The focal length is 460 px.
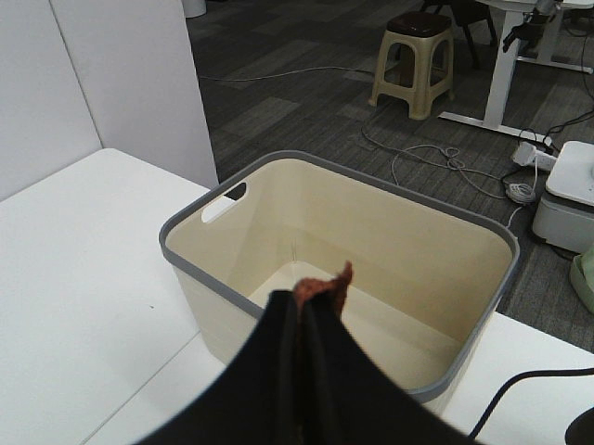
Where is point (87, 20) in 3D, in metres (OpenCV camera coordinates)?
(-0.458, -0.401, 1.021)

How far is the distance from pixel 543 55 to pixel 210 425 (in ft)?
11.865

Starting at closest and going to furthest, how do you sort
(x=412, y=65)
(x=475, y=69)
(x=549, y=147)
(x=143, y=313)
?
(x=143, y=313)
(x=549, y=147)
(x=412, y=65)
(x=475, y=69)

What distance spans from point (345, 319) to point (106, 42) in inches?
33.57

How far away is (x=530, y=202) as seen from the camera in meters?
2.005

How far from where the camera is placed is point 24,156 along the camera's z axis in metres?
0.984

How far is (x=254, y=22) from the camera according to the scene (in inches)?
163.79

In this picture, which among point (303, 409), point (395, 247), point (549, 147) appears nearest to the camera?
point (303, 409)

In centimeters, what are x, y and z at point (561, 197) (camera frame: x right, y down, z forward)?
(96.6, -1.6, 168.1)

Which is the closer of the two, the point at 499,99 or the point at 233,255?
the point at 233,255

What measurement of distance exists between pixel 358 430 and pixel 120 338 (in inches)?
27.13

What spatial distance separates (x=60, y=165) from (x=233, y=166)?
50.81 inches

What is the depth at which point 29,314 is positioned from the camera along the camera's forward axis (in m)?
0.723

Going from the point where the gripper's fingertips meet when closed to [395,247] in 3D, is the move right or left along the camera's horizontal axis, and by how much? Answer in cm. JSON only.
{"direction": "right", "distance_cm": 13.7}

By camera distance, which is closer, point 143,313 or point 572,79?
point 143,313

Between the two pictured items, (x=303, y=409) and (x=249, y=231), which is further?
(x=249, y=231)

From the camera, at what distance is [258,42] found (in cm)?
375.5

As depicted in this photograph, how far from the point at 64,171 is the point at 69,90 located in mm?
182

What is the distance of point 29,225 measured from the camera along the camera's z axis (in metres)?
0.900

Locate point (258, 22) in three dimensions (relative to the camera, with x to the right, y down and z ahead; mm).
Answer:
(-332, -1621, 4152)

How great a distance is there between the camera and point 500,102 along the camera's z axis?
7.883 feet

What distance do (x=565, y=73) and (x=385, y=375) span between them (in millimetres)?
3477

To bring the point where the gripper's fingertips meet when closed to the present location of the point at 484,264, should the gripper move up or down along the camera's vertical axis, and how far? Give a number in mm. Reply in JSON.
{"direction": "down", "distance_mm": 42}

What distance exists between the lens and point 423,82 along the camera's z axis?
256.8cm

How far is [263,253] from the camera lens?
0.716 m

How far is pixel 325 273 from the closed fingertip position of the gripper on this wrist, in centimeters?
63.2

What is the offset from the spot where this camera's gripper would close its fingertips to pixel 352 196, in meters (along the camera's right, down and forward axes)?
(0.078, -0.040, 0.508)
